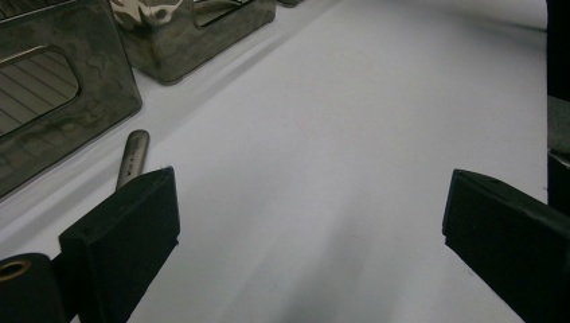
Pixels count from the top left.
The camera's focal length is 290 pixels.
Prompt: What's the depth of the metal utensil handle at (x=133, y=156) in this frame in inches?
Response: 6.8 inches.

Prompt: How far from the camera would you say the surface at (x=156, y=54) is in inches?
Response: 7.9 inches.

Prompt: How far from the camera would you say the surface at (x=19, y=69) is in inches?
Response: 8.1 inches.

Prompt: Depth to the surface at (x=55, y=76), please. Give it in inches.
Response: 8.0 inches.

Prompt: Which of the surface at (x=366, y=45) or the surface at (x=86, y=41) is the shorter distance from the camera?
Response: The surface at (x=86, y=41).

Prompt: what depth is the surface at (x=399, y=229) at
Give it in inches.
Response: 6.5 inches.

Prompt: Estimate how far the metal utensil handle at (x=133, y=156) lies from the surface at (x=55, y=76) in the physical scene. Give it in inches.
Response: 3.8 inches.

